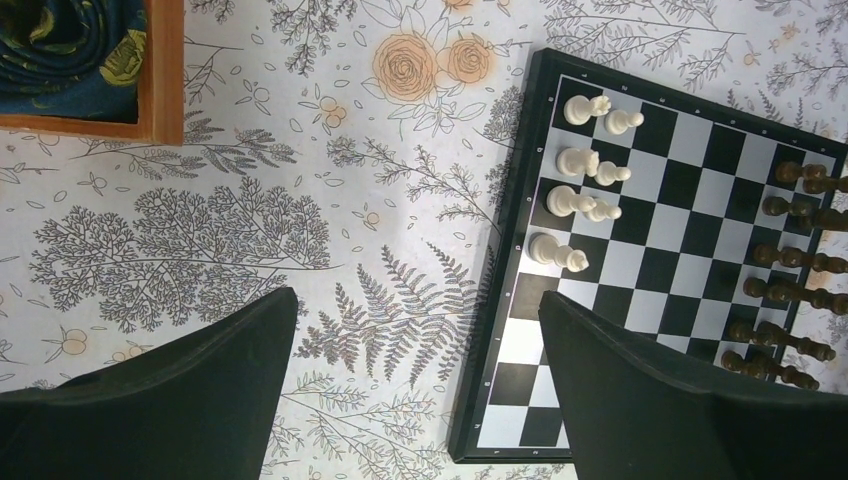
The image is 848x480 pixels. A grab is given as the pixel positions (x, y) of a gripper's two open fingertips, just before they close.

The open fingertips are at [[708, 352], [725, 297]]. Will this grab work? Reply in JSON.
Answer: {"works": false, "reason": "misses"}

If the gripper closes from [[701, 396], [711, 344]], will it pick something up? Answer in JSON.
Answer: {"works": false, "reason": "misses"}

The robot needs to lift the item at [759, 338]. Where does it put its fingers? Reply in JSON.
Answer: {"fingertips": [[733, 354], [750, 306]]}

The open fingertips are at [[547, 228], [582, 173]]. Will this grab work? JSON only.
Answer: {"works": false, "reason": "blocked"}

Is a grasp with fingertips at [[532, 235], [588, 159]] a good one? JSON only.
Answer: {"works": false, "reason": "blocked"}

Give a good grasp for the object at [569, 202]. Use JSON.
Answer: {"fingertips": [[555, 220], [570, 180]]}

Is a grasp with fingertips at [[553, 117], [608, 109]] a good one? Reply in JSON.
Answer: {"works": true}

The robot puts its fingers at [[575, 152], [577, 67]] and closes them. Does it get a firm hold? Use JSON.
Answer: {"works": false, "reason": "blocked"}

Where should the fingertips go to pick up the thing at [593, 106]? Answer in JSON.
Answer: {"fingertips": [[545, 109], [614, 107]]}

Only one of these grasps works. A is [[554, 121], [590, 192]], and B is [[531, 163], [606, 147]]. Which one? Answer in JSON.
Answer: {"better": "B", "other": "blocked"}

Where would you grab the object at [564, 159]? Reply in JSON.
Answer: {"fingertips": [[532, 169], [606, 149]]}

